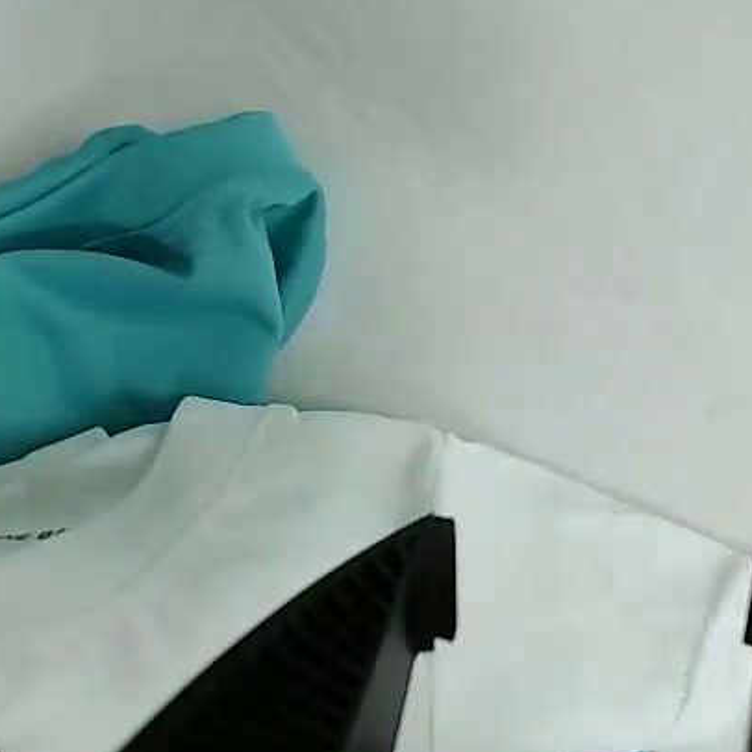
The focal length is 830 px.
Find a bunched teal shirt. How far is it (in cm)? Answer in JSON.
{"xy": [108, 323], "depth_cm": 21.4}
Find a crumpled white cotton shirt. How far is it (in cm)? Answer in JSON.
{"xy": [160, 536], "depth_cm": 19.9}
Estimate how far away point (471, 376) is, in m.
0.240
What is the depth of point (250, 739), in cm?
8.7
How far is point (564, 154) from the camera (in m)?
0.236
